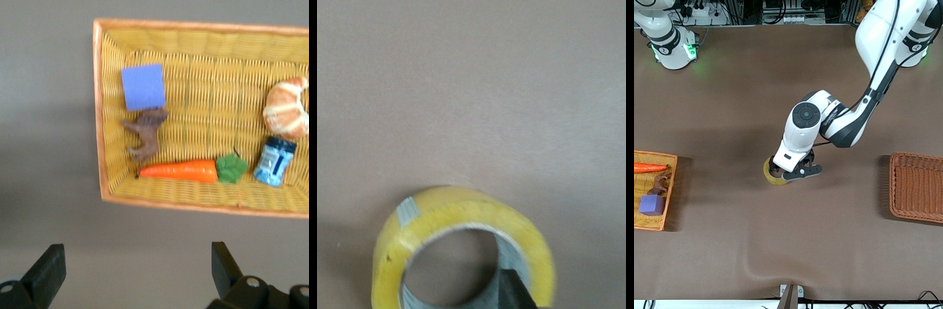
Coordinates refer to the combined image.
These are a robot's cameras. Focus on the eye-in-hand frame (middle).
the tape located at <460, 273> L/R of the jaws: right
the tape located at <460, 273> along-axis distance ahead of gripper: 0.07 metres
